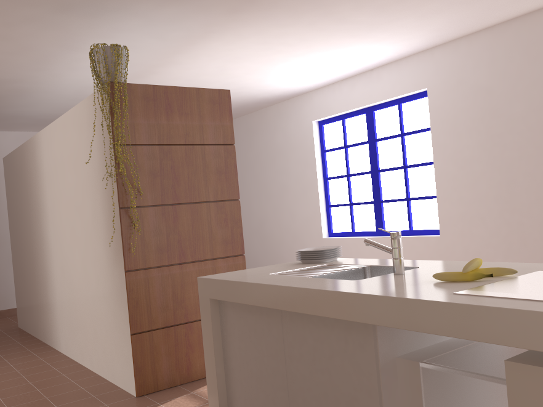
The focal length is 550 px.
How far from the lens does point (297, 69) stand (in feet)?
18.2

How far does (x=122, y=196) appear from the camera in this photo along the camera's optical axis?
3448 mm

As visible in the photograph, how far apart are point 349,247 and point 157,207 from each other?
3.21 meters

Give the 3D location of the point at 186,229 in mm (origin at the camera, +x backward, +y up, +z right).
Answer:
(-3694, -175, -574)

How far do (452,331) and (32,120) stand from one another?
6565 mm

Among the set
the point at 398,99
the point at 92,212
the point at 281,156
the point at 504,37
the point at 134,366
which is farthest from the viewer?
the point at 281,156

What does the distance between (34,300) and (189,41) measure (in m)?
3.16

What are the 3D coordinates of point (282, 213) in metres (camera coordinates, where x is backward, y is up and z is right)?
(-7.30, -0.13, 0.14)

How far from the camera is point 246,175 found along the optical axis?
7935mm

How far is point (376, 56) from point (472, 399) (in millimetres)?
4207

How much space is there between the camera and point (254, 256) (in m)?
7.90

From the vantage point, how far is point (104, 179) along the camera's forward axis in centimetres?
362

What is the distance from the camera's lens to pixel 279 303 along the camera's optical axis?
7.20 ft

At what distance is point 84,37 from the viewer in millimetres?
4056

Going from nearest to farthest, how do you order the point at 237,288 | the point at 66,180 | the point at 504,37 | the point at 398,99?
1. the point at 237,288
2. the point at 66,180
3. the point at 504,37
4. the point at 398,99

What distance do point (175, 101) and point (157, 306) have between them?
1371mm

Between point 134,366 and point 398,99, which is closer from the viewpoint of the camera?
point 134,366

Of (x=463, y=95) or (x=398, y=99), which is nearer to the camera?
(x=463, y=95)

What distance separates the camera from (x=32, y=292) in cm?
565

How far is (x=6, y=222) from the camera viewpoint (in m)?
7.35

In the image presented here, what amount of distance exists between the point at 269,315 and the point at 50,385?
2.34m

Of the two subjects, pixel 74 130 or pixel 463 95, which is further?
pixel 463 95

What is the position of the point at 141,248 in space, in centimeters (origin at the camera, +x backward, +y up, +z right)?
(-350, -29, -83)
